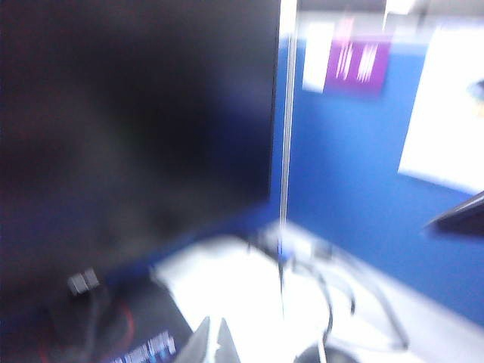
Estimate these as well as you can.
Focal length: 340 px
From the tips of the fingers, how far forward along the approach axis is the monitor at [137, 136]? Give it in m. approx. 0.295 m
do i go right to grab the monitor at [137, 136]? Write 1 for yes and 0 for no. 0
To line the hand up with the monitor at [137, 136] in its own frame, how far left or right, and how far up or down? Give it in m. left by 0.118 m, down by 0.062 m
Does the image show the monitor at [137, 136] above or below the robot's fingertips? above
